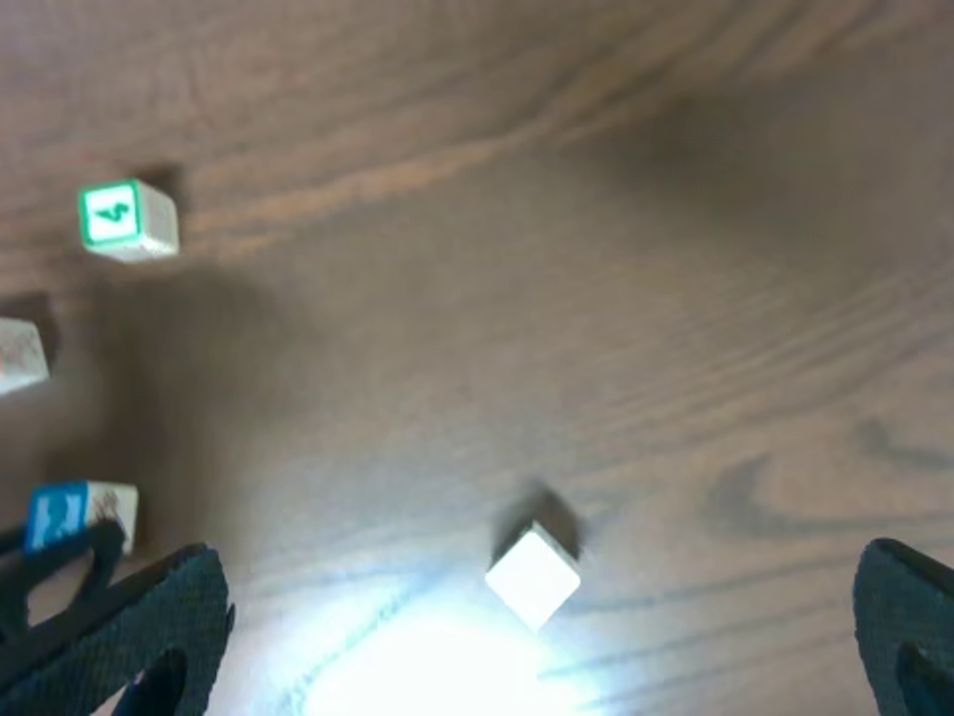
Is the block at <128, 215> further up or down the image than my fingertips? Up.
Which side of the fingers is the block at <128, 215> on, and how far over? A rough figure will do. Left by 19 centimetres.
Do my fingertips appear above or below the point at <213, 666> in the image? Above.
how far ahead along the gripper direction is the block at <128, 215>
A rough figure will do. 23 centimetres.
